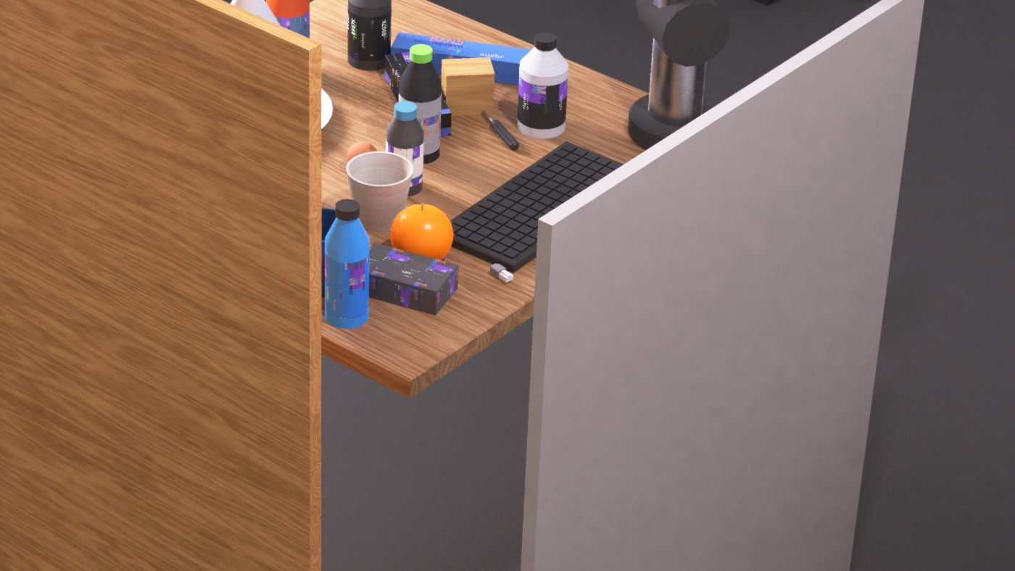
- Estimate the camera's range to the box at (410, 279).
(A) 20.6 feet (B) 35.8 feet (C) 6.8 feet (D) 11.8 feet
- (D)
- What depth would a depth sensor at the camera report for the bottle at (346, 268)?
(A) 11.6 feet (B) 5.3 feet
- (A)
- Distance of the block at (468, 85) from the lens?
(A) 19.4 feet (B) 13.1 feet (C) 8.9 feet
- (B)
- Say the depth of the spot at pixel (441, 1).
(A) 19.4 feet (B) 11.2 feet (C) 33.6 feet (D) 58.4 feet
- (A)
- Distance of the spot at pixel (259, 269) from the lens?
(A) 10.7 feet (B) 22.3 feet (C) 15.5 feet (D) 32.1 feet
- (A)
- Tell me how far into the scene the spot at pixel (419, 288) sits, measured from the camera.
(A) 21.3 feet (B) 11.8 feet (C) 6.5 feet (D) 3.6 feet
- (B)
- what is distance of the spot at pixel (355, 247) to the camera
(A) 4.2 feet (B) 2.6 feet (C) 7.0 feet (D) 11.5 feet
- (D)
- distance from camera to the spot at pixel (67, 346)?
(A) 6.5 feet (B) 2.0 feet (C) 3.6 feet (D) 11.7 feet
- (D)
